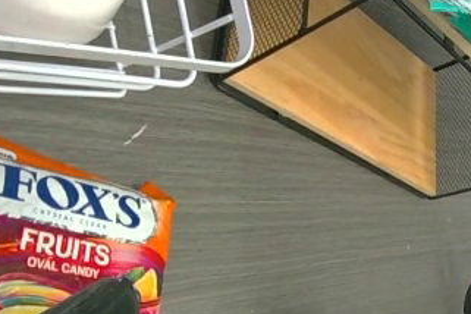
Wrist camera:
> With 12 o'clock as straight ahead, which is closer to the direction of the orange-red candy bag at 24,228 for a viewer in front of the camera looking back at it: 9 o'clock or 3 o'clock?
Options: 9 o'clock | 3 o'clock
3 o'clock
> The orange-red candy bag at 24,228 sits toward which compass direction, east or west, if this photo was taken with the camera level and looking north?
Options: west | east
west
